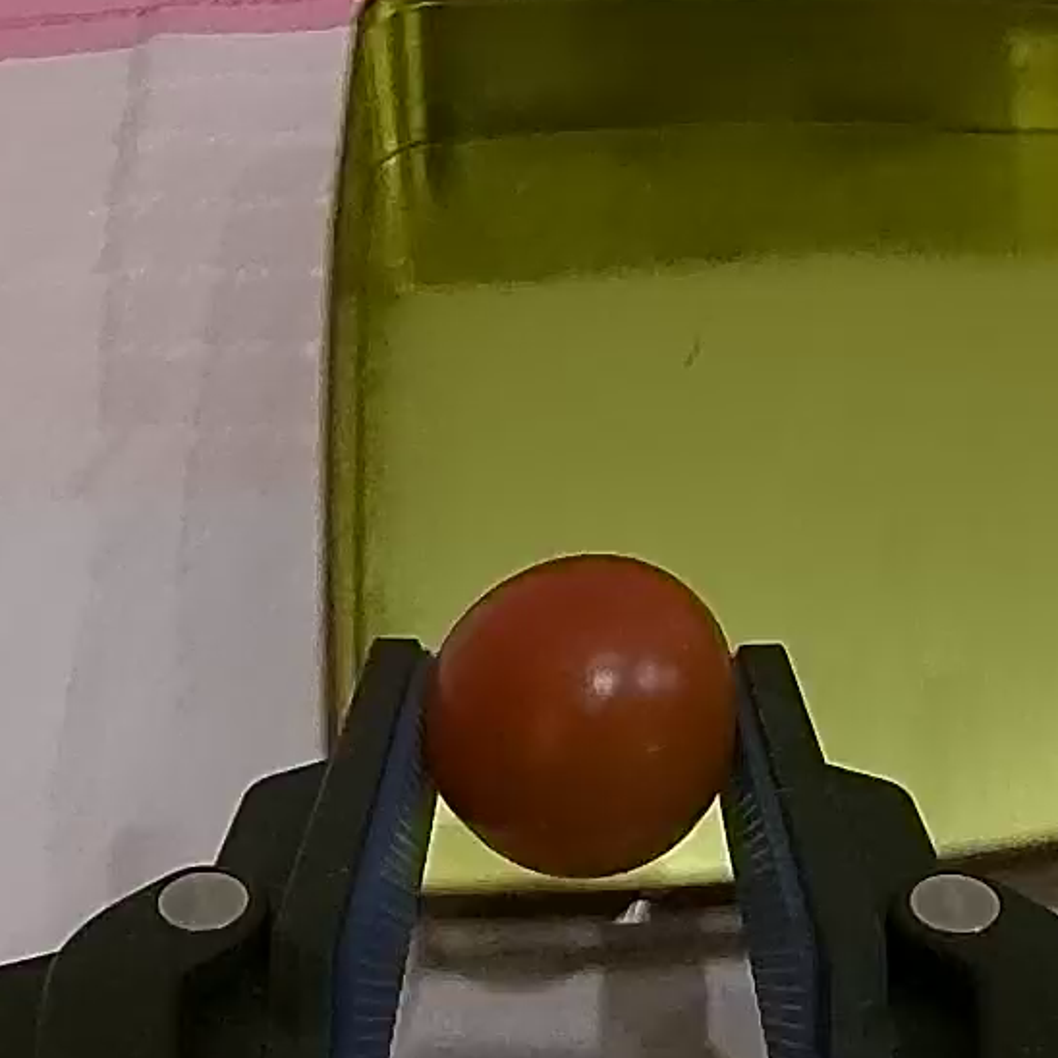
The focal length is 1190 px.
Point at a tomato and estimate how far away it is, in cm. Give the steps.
Location: (582, 694)
Endpoints: (580, 556), (580, 877)
Size in pixels = 877 - 556 = 321 px
True size ≈ 3.0 cm
Depth = focal length * true size / size in pixels = 1190 * 3.0 / 321 = 11.1 cm
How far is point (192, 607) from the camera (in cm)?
20.3
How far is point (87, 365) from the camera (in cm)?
23.2
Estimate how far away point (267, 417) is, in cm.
22.7
